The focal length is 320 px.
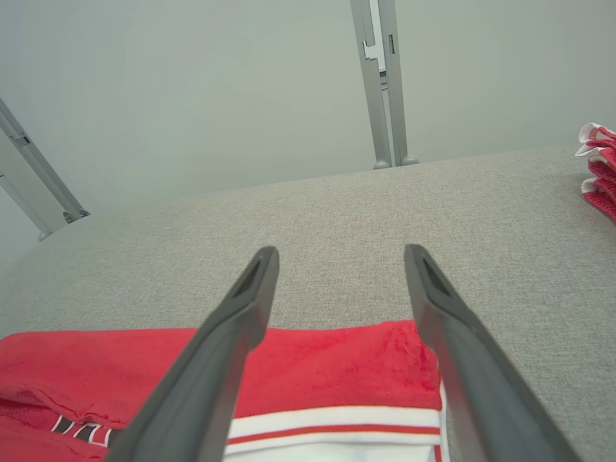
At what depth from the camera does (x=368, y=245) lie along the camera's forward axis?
30.8cm

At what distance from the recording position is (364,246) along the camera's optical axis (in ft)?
1.017

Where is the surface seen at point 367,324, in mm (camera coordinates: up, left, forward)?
(-71, -46, 240)

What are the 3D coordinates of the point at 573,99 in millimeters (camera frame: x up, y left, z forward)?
(264, -531, 583)

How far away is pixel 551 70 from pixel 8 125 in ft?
4.501

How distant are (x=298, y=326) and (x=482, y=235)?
18.3 cm

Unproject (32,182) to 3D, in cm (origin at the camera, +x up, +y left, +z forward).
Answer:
(14.7, 83.4, 99.1)

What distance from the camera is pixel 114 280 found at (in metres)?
0.388

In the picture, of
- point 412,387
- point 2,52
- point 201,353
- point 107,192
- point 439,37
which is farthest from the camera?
point 107,192

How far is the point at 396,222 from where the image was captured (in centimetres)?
32.7

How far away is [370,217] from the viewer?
1.140 ft

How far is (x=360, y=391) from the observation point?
0.590ft

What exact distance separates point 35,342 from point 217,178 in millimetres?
645

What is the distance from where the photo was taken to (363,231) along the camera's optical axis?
33.0 cm

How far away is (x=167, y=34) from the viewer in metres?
0.695

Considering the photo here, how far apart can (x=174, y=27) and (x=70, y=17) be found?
0.833 ft

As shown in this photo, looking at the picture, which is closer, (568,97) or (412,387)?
(412,387)

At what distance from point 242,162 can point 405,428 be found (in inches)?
30.46

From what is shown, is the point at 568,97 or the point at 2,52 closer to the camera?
the point at 568,97

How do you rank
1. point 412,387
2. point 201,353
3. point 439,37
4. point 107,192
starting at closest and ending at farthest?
1. point 201,353
2. point 412,387
3. point 439,37
4. point 107,192

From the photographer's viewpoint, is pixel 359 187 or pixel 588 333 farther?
pixel 359 187

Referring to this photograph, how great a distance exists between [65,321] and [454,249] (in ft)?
1.338

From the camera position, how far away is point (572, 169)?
334mm
